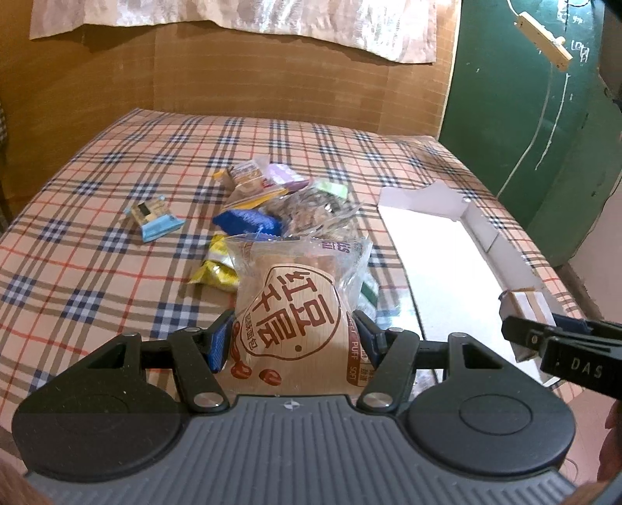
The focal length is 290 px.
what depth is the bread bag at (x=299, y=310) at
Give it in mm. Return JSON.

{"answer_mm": 111}

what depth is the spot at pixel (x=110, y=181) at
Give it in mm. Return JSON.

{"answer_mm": 368}

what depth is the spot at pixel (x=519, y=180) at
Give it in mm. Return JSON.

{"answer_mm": 641}

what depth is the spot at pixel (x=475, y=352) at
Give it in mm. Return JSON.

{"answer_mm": 75}

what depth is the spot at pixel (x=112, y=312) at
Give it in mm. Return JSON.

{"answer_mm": 212}

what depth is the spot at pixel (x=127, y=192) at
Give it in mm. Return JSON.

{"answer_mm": 351}

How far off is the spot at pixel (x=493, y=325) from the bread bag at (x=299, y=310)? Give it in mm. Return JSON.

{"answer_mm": 274}

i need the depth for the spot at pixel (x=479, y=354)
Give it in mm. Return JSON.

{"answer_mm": 73}

